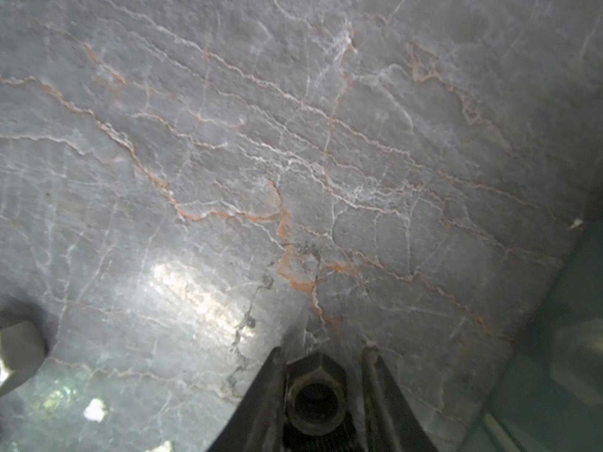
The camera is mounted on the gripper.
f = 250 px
Query: How far is the spot at (205,54) from the spot at (221,397) in millimetres?
Result: Approximately 117 mm.
Query: What depth would a depth sensor at the camera report for the spot at (205,54) in millimetres?
Result: Approximately 91 mm.
Query: Are the camera and the spot at (369,325) separated by more than 40 mm?
Result: Yep.
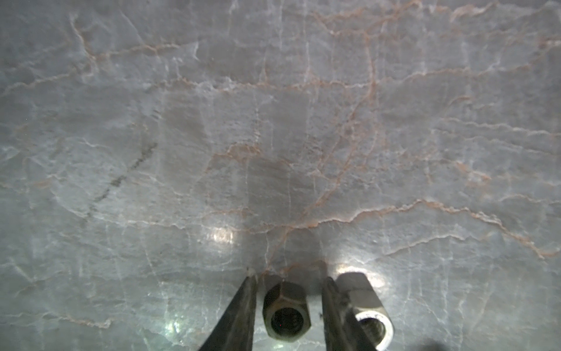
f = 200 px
Query: How far is the silver nut located at (285,313) from the spot at (88,315) in millimetres?
Result: Approximately 99 mm.
Query: What depth would a depth sensor at the camera report for the silver nut located at (285,313) in millimetres?
Result: Approximately 90 mm.
Query: Are the camera and the spot at (123,182) separated by more than 30 mm?
Result: Yep.
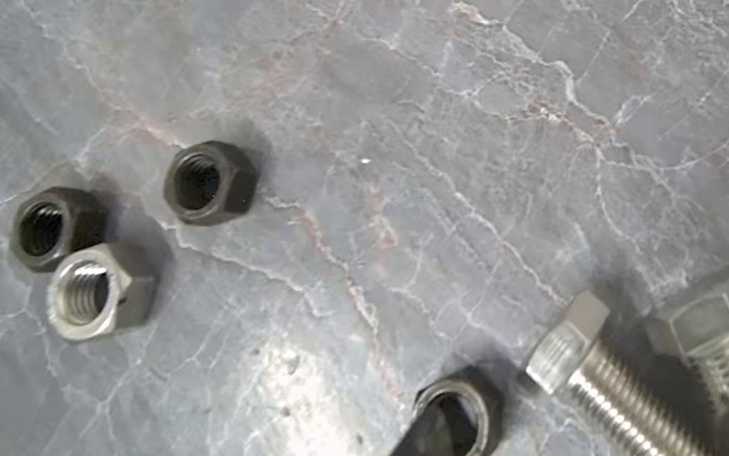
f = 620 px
Query: How far is the spot at (138,175) from the dark nut located at (469,414) in millimetres?
Result: Approximately 128 mm.
Query: What depth would a depth sensor at the camera report for the spot at (728,154) in millimetres?
Result: Approximately 146 mm.
Query: Are the camera and the dark nut located at (469,414) separated by more than 100 mm?
Result: Yep.
